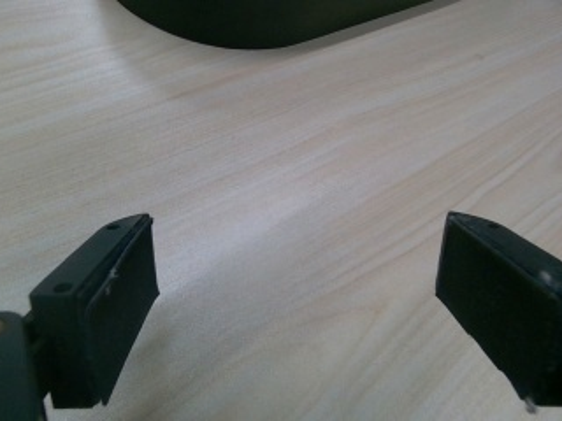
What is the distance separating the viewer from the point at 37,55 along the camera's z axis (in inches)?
6.28

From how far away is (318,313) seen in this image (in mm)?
141

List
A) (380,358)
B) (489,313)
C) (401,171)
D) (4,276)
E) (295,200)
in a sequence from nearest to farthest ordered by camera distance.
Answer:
(489,313)
(4,276)
(380,358)
(295,200)
(401,171)

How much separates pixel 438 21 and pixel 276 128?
0.15m

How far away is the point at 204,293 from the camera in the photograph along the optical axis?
0.437ft

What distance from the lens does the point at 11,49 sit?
157 millimetres

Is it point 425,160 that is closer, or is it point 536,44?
point 425,160

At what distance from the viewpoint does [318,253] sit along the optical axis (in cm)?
15.2

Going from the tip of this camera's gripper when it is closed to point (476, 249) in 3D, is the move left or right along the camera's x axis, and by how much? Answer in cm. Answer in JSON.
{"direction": "right", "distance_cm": 3.9}

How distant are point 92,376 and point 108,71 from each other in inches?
5.63

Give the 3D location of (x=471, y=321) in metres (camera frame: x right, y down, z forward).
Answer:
(0.043, 0.025, 0.088)

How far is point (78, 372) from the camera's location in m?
0.06

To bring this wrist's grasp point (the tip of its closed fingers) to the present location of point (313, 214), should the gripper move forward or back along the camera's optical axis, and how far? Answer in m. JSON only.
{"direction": "forward", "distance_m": 0.045}

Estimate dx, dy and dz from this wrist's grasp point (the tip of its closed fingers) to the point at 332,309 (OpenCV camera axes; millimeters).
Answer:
(16, 29, 29)

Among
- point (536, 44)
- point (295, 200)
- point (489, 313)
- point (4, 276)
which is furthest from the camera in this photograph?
point (536, 44)

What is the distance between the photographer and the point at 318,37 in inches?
8.28

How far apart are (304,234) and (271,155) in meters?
0.04

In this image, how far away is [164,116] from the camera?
162 millimetres

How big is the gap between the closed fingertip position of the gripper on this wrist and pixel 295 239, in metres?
0.04

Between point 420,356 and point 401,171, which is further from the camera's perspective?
point 401,171

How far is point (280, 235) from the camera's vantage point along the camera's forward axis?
0.495ft

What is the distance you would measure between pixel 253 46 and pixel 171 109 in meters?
0.06

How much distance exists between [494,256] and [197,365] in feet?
0.30

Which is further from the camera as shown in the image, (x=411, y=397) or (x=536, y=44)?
(x=536, y=44)

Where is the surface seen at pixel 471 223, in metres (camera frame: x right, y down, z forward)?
(0.044, 0.003, 0.090)

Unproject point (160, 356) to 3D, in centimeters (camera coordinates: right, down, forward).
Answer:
(-3.9, 4.7, 12.1)

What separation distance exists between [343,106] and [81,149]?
12.2 centimetres
